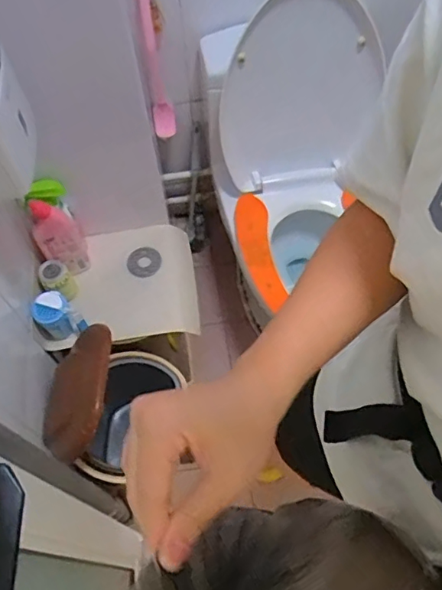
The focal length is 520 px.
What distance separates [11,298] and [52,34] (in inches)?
21.30

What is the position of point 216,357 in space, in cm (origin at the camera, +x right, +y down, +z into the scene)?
(-1.3, 18.3, 151.3)

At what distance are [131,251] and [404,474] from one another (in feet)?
3.021

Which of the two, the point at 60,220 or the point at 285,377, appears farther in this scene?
the point at 60,220

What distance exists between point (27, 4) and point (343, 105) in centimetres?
68.3

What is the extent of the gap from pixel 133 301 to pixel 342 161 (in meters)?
0.604

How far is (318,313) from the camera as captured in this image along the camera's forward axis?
372 mm

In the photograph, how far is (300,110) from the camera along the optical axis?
3.863 ft

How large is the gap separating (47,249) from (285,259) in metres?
0.640

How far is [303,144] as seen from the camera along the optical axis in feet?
4.040

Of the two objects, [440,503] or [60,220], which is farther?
[60,220]

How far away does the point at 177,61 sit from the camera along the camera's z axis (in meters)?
1.238

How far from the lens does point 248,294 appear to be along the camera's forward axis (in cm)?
158.1

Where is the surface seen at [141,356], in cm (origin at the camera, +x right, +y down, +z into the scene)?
(-17.9, 13.9, 117.5)

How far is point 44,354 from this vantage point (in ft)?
3.668

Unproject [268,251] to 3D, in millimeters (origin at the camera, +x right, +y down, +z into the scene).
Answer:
(105, -98, 1175)

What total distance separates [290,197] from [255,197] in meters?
0.085

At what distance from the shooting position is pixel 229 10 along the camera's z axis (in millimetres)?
1161

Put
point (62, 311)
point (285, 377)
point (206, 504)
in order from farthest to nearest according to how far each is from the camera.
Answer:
point (62, 311)
point (285, 377)
point (206, 504)

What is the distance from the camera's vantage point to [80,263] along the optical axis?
119.4 centimetres

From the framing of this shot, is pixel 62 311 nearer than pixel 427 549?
No

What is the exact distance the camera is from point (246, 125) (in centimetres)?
116.9

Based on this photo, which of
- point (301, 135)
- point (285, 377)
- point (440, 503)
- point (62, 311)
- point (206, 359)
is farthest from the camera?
point (206, 359)
